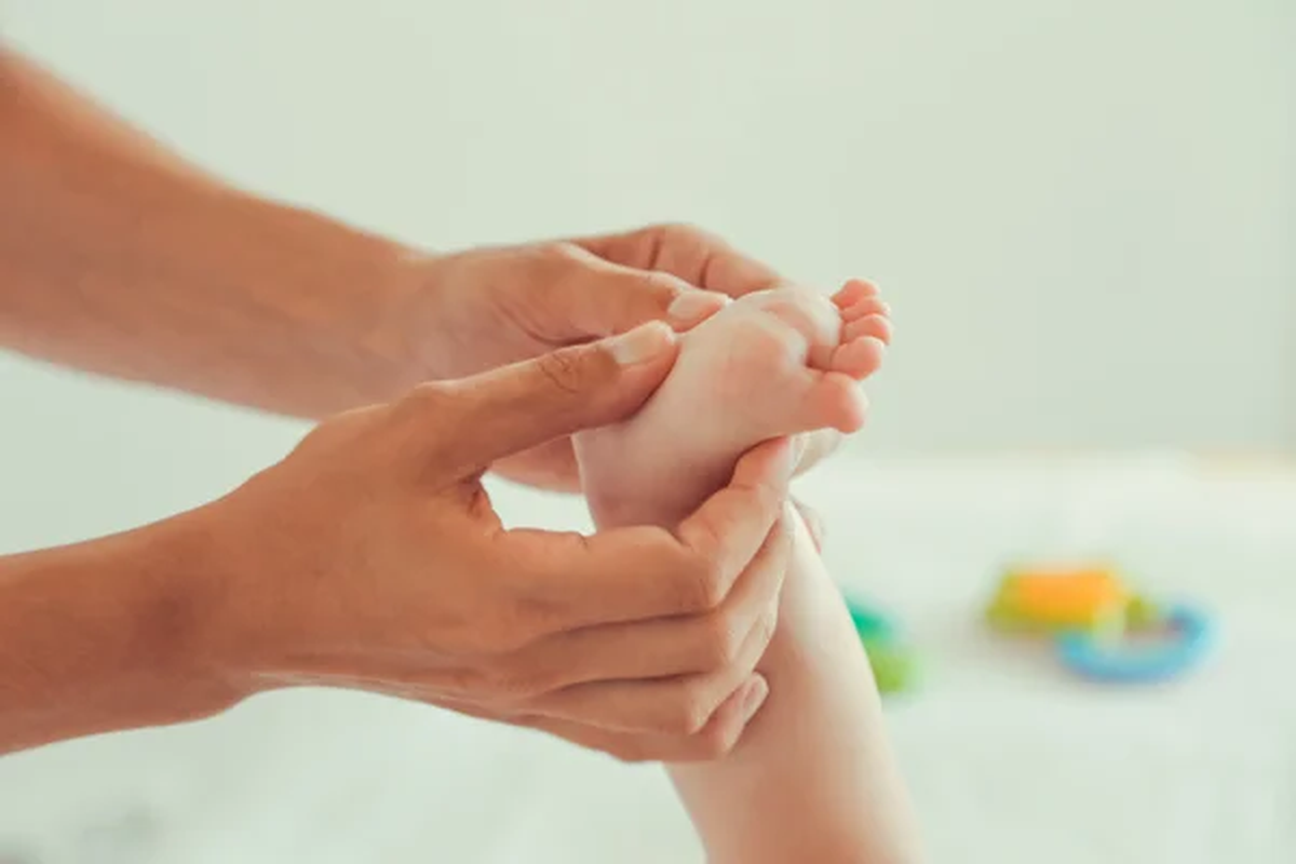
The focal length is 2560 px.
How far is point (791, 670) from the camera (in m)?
1.006
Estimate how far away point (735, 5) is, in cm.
168.5
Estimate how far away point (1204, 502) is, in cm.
140.4
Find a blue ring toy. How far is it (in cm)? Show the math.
Location: (1141, 657)
Opposite edges: (1065, 664), (1215, 638)
Size in the image = sqrt((1215 - 1065)^2 + (664 - 638)^2) = 152 px
Actual size ≈ 7.5 cm
Depth = focal length * actual size / size in the image = 2560 * 7.5 / 152 = 126.3 cm
